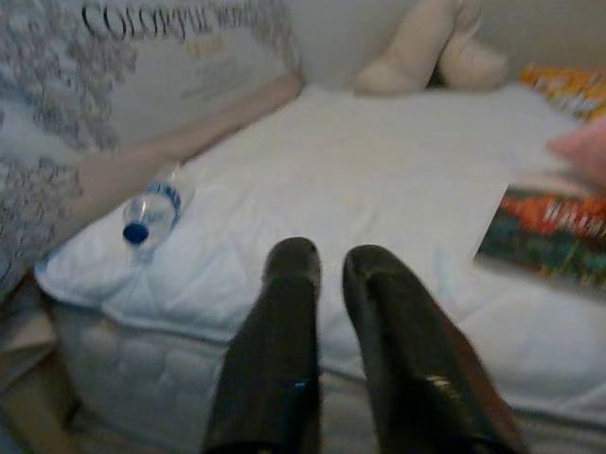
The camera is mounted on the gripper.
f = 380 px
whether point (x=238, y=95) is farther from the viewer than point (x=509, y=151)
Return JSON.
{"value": true}
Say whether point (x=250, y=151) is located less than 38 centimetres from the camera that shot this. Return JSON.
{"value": false}
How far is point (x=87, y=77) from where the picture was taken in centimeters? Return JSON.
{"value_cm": 64.2}
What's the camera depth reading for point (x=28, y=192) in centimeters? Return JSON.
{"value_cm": 50.4}
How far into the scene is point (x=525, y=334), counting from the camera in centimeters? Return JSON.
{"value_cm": 35.9}
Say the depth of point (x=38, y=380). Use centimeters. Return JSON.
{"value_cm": 56.2}
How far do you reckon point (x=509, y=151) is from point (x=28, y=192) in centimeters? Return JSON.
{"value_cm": 79.2}
